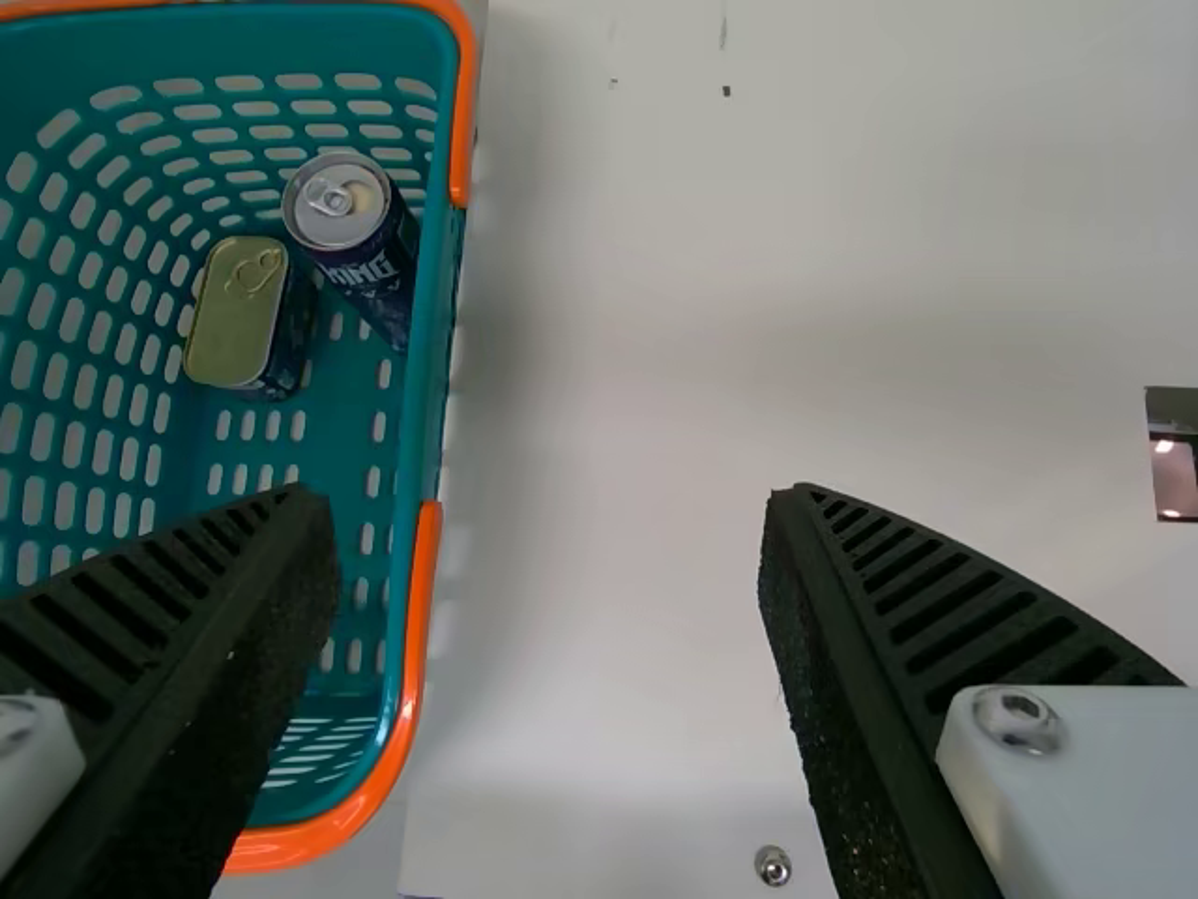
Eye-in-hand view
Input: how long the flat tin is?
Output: It's about 10.1 cm long.
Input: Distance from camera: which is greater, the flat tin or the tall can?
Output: The flat tin is farther.
